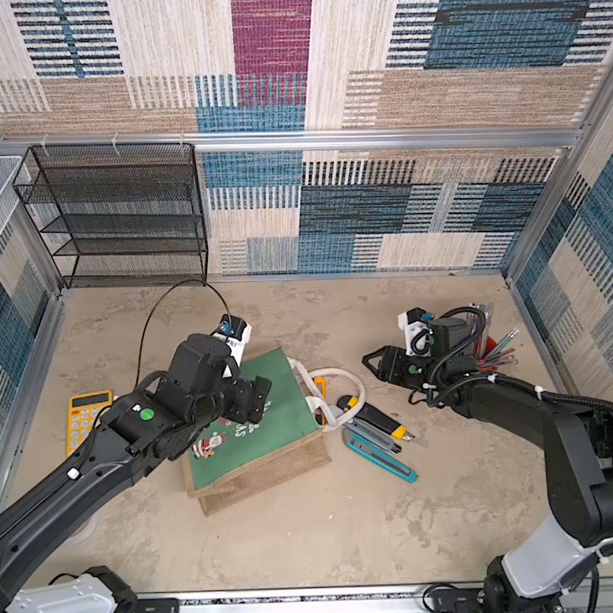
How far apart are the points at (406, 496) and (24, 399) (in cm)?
82.9
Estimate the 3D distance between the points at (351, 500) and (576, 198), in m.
0.788
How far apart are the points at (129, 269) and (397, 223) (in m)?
0.689
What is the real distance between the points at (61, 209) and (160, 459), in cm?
76.0
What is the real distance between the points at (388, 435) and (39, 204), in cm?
92.0
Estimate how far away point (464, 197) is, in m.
1.103
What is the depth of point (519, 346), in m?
0.904
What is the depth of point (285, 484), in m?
0.896
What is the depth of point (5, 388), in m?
1.043
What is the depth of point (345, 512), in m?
0.862
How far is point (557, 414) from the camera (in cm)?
53.4
